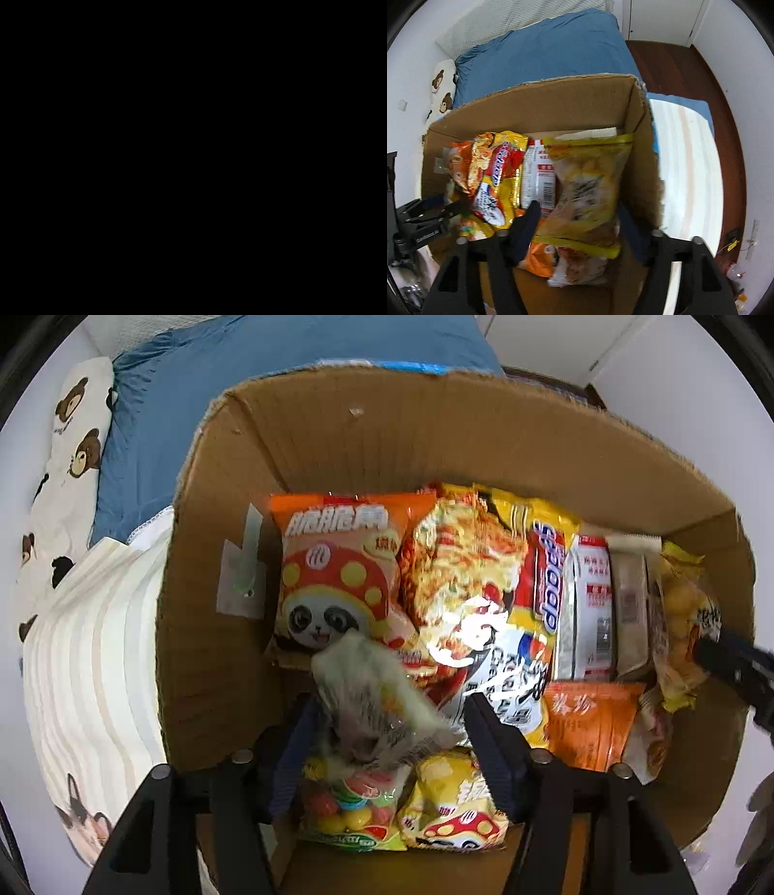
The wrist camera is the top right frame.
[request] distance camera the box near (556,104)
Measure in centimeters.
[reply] 13 cm
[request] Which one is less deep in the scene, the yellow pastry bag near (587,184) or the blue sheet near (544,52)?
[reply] The yellow pastry bag
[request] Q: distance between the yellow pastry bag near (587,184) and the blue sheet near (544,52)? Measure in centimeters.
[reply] 85 cm
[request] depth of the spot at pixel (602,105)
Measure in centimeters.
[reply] 13 cm
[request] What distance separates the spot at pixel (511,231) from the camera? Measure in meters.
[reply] 0.08 m
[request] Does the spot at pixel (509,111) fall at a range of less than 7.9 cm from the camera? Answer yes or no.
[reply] No
